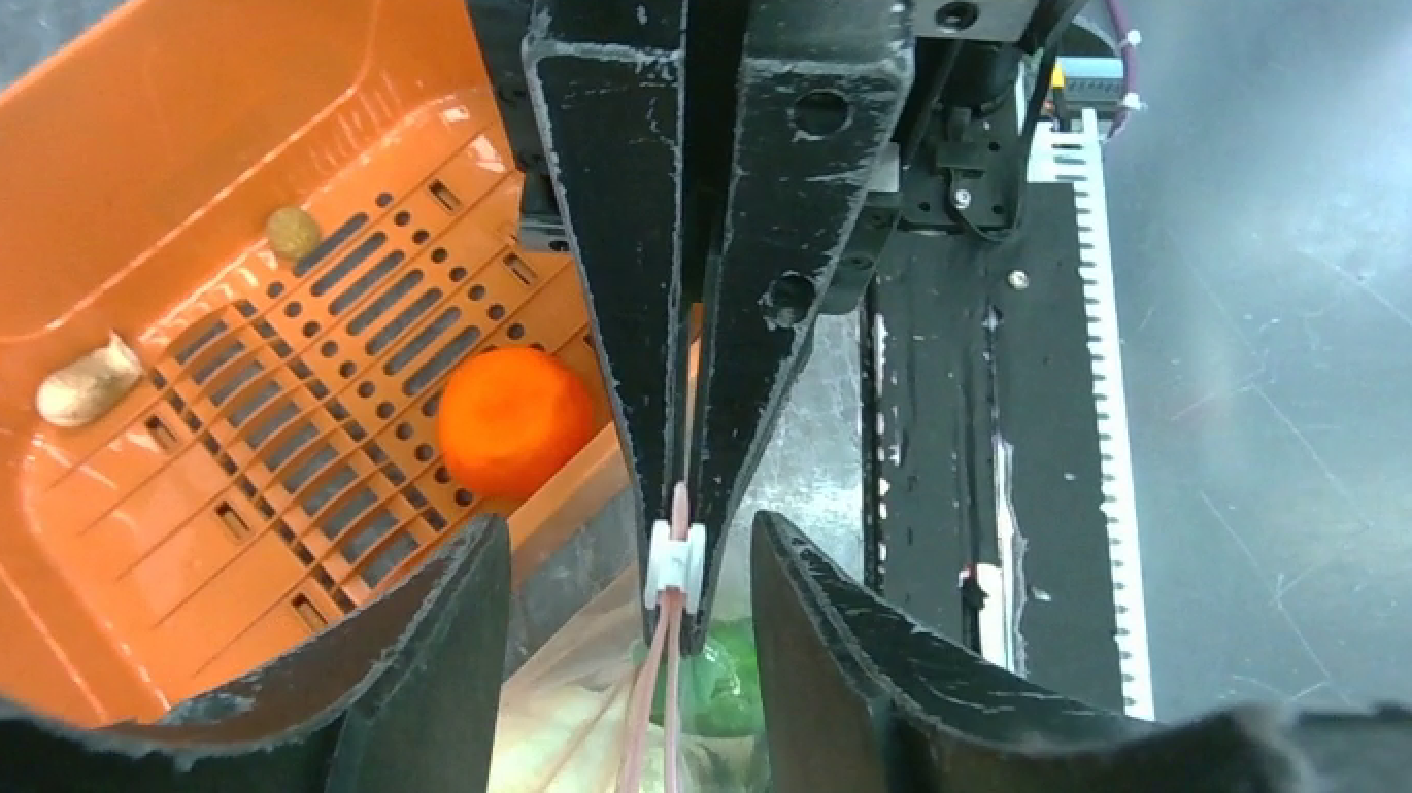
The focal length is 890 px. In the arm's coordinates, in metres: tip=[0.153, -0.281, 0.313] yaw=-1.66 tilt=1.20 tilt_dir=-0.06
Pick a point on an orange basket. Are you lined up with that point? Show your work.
Orange basket: at (81, 571)
Spot straight below the gripper: (634, 547)
Error right in the picture ~ -0.293 m
Error up in the picture ~ 0.039 m (measured parallel to the ground, though from here the point appears below the landing spot)
Picture right, in the arm's axes = (cos(yaw), sin(yaw)) = (cos(-1.66), sin(-1.66)) = (-0.089, -0.996)
Picture up, in the arm's axes = (-sin(yaw), cos(yaw)) = (0.996, -0.089)
Move = error right * picture right + error up * picture up = -0.293 * (-0.089, -0.996) + 0.039 * (0.996, -0.089) = (0.065, 0.288) m
Goal = tip + move = (0.153, -0.281) + (0.065, 0.288) = (0.218, 0.007) m
Length of the move = sqrt(0.065**2 + 0.288**2) = 0.295 m
Lined up (within 0.02 m)? 0.295 >= 0.02, so no
